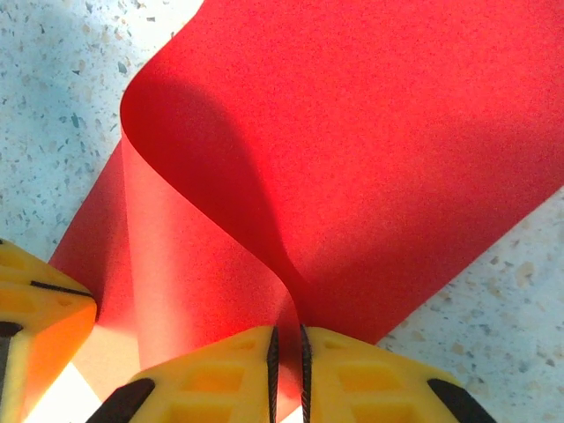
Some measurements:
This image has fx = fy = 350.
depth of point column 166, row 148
10.0 centimetres
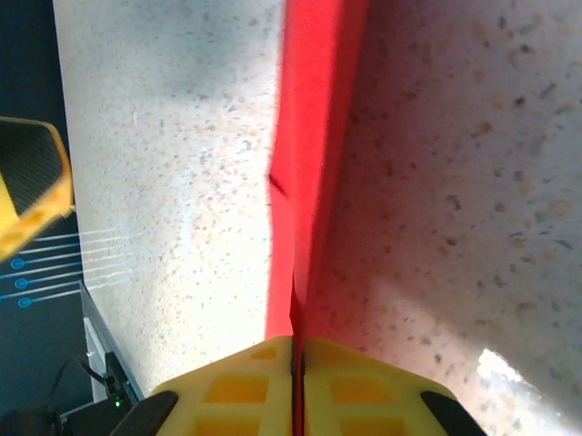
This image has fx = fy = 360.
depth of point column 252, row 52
15.2 centimetres
